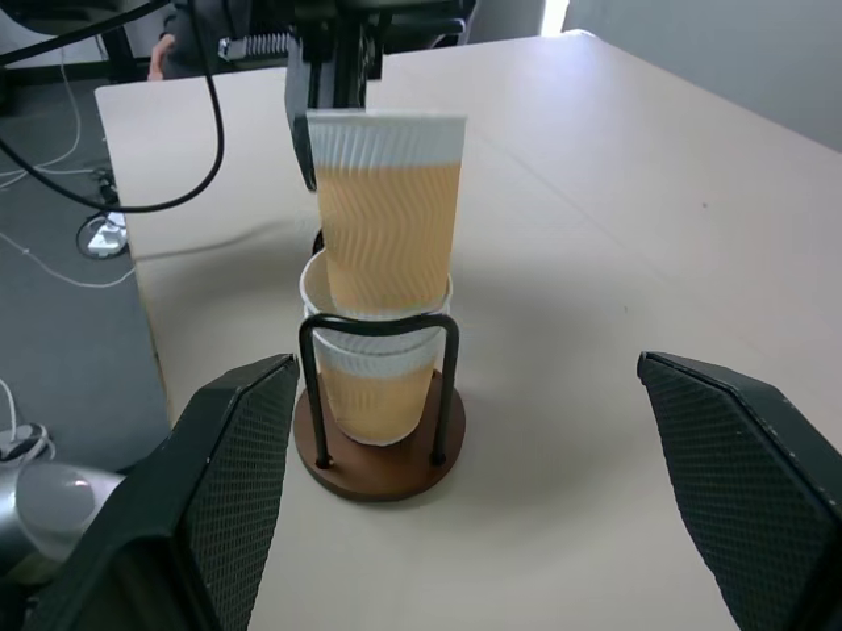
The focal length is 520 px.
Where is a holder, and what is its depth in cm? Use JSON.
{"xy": [396, 472], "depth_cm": 26.2}
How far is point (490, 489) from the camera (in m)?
0.265
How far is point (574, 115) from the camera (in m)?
0.607
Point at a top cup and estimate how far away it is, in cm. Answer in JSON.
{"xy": [387, 167], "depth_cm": 18.0}
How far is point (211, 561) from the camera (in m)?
0.062
